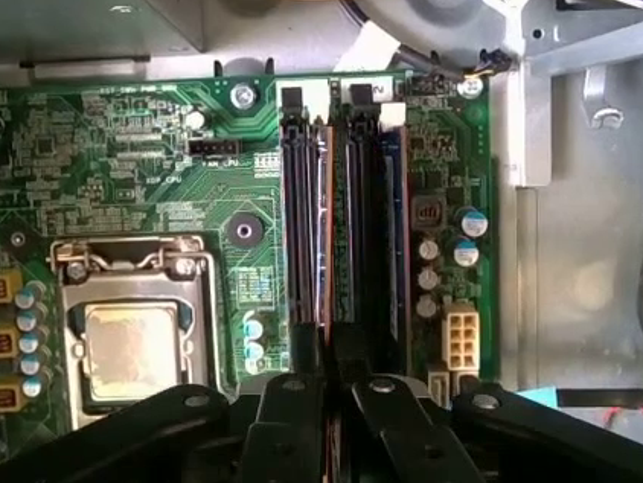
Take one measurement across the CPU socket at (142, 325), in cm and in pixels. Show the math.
Real size: about 5.0 cm
Endpoints: (65, 335), (216, 317)
Apparent size = sqrt((216 - 65)^2 + (335 - 317)^2) = 152 px
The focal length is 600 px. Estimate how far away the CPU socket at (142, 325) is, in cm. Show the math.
Depth = focal length * real size / apparent size = 600 * 5.0 / 152 = 19.7 cm
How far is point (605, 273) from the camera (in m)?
0.21
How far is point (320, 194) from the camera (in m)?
0.18
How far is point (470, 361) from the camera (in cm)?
19.0
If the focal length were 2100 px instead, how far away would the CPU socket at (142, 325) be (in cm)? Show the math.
Depth = focal length * real size / apparent size = 2100 * 5.0 / 152 = 69.1 cm
